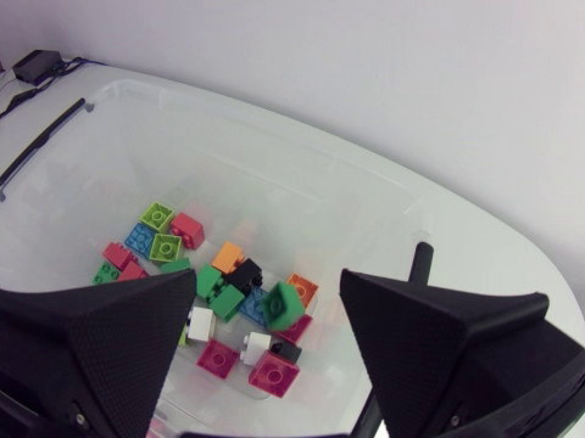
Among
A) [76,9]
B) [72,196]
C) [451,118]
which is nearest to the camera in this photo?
[72,196]

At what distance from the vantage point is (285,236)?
0.244 m

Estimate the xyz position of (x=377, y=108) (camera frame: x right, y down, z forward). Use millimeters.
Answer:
(132, -167, 388)

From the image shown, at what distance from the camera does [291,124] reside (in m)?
0.448

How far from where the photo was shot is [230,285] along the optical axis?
260 millimetres

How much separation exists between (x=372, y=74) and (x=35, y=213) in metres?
0.431

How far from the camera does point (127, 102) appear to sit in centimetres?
20.0

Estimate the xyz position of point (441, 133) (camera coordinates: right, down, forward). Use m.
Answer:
(0.231, -0.127, 0.366)

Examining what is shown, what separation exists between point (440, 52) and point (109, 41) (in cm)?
69.7

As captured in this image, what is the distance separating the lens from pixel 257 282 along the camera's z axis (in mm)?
273

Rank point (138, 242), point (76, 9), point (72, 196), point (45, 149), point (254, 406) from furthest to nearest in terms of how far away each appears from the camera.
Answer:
point (76, 9), point (138, 242), point (254, 406), point (72, 196), point (45, 149)

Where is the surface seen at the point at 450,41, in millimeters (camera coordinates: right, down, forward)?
(207, -219, 256)

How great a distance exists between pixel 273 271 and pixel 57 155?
0.245m

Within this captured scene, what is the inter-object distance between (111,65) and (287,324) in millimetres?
729

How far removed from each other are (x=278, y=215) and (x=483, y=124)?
33.4cm

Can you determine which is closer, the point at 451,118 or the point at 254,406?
the point at 254,406

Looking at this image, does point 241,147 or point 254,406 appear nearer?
point 241,147

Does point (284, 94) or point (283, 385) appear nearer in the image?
point (283, 385)

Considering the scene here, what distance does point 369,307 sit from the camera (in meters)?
0.086

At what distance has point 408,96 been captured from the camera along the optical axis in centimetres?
34.7

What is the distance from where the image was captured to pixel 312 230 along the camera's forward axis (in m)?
0.223

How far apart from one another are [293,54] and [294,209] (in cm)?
28.8

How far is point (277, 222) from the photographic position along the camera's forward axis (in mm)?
234
